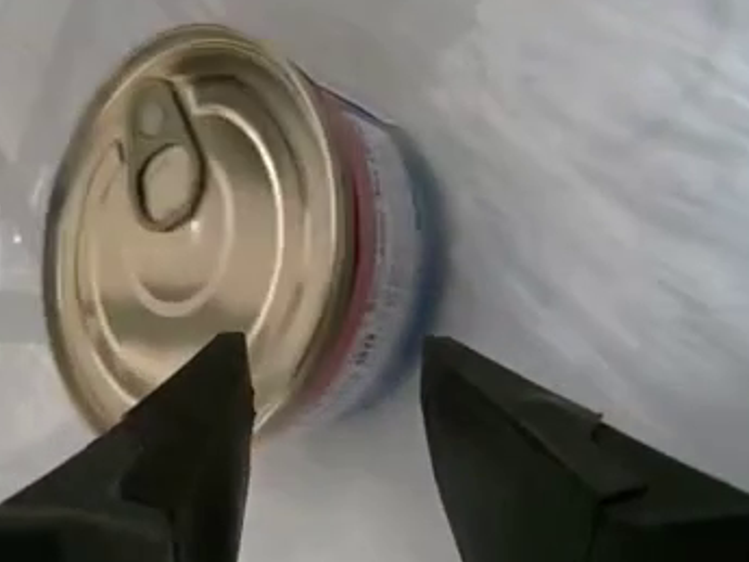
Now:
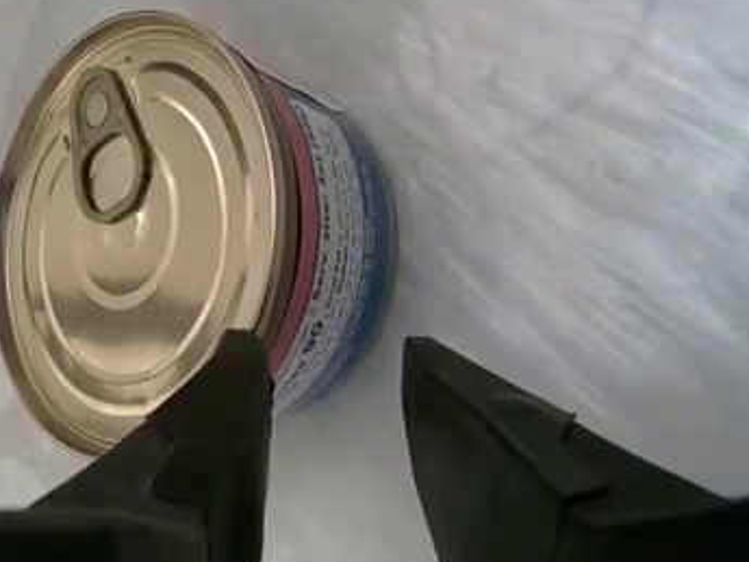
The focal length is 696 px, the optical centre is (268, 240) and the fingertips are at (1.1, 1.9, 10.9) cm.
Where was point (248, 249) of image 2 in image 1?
[305, 262]
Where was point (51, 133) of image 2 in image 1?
[104, 141]
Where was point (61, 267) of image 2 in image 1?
[113, 273]
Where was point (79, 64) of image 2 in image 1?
[135, 73]
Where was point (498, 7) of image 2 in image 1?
[555, 24]
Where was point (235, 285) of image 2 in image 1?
[291, 297]
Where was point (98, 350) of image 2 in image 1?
[150, 356]
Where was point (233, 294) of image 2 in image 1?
[289, 305]
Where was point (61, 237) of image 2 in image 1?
[114, 243]
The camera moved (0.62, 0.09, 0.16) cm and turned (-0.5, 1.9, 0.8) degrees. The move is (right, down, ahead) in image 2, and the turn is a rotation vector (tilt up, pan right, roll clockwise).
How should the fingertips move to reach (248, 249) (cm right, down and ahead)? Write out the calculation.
Same point in image 1: (305, 262)
Lens distortion: small
With the camera's turn undone = (305, 262) rotated by (0.5, -1.9, -0.8) degrees = (282, 256)
Disparity in x = 282 - 248 = 34 px
Pixels from centre = 282 - 268 = 14 px
Depth = (focal length * move right - pixels from centre * move ahead) / disparity = (696 * 0.62 - 14 * 0.16) / 34 = (431.52 - 2.24) / 34 = 429.28 / 34 = 12.6 cm
Right of the camera = (x - centre x) * depth / focal length = (248 - 268) * 12.6 / 696 = -0.4 cm
Down from the camera = (y - centre y) * depth / focal length = (249 - 240) * 12.6 / 696 = 0.2 cm
Offset = (right, down, depth) - fingertips = (-0.4, 0.2, 12.6) - (1.1, 1.9, 10.9) = (-1.5, -1.7, 1.7) cm
Between the fingers? no
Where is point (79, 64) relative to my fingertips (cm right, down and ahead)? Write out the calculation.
Same point in image 1: (135, 73)
Lens distortion: small
With the camera's turn undone = (135, 73) rotated by (0.5, -1.9, -0.8) degrees = (108, 67)
Disparity in x = 108 - 79 = 29 px
Pixels from centre = 108 - 268 = -160 px
Depth = (focal length * move right - pixels from centre * move ahead) / disparity = (696 * 0.62 - (-160) * 0.16) / 29 = (431.52 - (-25.6)) / 29 = 457.12 / 29 = 15.8 cm
Right of the camera = (x - centre x) * depth / focal length = (79 - 268) * 15.8 / 696 = -4.3 cm
Down from the camera = (y - centre y) * depth / focal length = (64 - 240) * 15.8 / 696 = -4.0 cm
Offset = (right, down, depth) - fingertips = (-4.3, -4.0, 15.8) - (1.1, 1.9, 10.9) = (-5.4, -5.9, 4.9) cm
Between the fingers? no
